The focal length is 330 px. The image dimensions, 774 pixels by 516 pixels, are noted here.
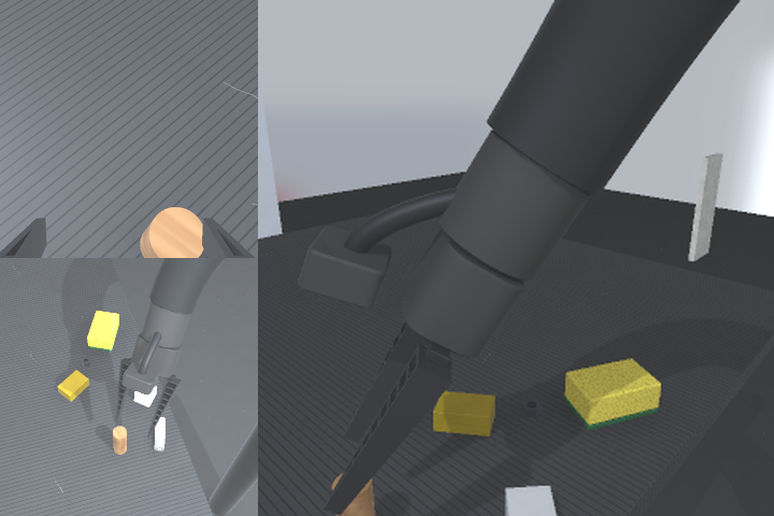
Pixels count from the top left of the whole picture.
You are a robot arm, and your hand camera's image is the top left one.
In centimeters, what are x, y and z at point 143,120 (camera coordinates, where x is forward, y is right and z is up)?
(26.5, 1.1, 0.7)

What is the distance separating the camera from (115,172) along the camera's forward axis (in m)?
0.248

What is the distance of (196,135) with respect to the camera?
262 mm

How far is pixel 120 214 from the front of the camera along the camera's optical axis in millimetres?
236

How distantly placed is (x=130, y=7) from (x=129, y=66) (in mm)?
66

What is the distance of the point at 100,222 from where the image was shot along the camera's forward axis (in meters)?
0.233

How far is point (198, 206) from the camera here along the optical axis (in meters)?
0.240

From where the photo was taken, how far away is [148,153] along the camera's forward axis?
0.836ft

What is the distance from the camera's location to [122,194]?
24.2cm

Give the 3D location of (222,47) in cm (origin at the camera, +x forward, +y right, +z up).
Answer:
(29.5, 8.3, 7.2)

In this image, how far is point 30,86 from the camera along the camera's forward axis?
10.82 inches

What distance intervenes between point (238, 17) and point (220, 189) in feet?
0.544

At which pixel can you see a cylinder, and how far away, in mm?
(173,238), 158 mm
